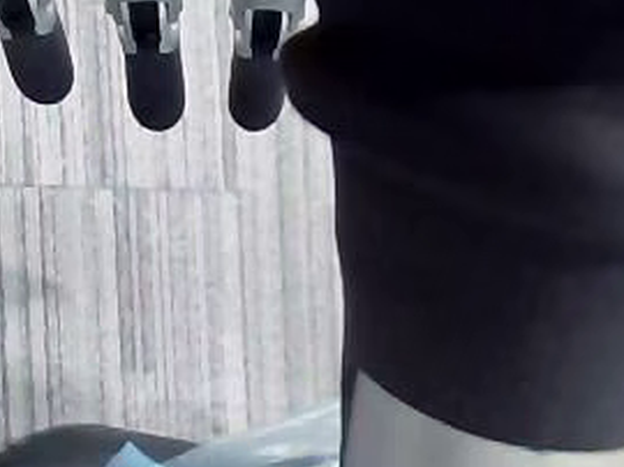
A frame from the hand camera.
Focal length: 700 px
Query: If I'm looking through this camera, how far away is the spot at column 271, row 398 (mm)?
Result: 532 mm
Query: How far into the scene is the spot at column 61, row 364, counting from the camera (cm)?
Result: 46.3 cm
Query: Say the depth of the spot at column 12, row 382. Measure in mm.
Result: 448 mm
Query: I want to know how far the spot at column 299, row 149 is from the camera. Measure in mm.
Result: 552 mm
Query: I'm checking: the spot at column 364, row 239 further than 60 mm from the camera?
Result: Yes
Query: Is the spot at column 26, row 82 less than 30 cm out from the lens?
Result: Yes
